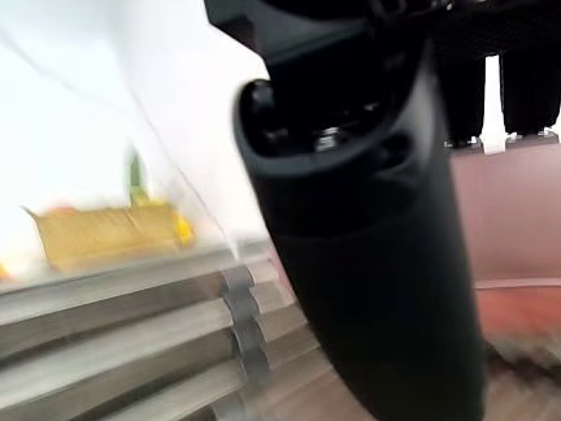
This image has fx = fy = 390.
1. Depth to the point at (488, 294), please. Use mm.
87 mm
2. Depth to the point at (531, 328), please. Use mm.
83 mm
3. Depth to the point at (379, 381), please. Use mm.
60 mm
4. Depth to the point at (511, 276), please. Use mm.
85 mm
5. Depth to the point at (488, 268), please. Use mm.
88 mm
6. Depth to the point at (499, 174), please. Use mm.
84 mm
